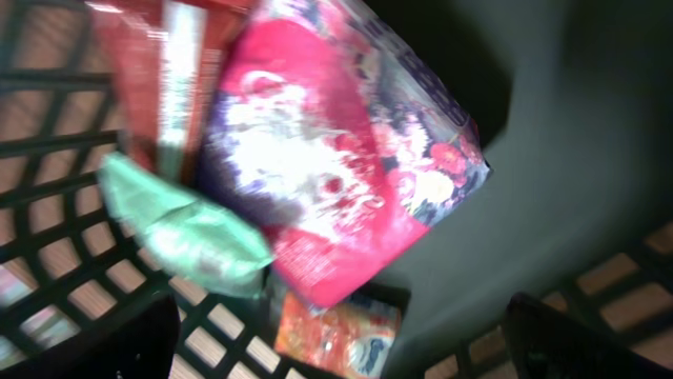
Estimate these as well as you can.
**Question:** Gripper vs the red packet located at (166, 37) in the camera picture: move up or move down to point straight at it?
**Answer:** up

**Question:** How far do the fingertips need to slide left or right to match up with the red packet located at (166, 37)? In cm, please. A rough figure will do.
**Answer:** left by 6cm

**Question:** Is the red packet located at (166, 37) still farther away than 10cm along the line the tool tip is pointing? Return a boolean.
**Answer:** false

